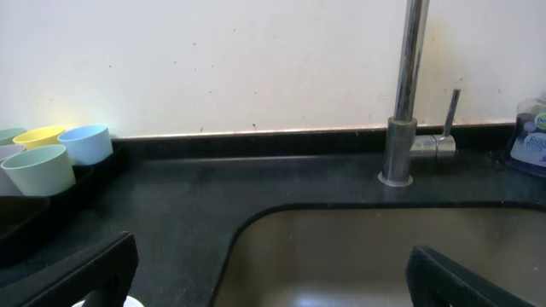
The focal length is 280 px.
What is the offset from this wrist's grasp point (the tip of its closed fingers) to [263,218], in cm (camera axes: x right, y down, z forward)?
(-1.4, 5.7, 28.7)

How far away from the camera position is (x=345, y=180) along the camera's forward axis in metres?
0.441

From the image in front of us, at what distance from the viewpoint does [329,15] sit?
462mm

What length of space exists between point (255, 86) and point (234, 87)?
0.041 m

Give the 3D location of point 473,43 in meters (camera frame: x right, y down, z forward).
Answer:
(0.338, -0.192, 0.466)

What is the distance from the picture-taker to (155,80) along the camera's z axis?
21.12 inches

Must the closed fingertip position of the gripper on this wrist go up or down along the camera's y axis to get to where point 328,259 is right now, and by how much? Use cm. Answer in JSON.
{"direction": "down", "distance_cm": 10.1}

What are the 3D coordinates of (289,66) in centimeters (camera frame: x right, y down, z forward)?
(3.0, -16.3, 50.5)

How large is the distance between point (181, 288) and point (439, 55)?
0.532 metres

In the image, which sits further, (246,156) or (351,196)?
(246,156)

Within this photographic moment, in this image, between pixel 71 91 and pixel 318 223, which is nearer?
pixel 318 223

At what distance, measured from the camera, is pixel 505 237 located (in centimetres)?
34.5

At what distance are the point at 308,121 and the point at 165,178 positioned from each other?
0.943 feet

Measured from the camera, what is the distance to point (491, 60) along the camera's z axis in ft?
1.562

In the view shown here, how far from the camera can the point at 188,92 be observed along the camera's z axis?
0.542m

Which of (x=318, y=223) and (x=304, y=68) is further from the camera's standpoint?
(x=304, y=68)

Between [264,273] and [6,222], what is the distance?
0.432 metres

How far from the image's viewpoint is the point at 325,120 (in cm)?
54.3

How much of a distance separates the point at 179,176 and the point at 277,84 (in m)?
0.246

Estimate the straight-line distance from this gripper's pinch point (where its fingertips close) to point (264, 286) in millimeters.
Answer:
264

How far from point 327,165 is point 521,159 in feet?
1.009

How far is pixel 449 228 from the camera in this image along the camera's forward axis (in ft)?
1.175

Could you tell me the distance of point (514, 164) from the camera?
44.9cm

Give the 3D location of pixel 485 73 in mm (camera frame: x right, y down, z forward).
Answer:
(373, -146, 486)

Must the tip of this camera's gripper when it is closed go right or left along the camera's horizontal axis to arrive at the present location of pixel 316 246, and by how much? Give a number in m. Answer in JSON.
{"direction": "right", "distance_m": 0.055}
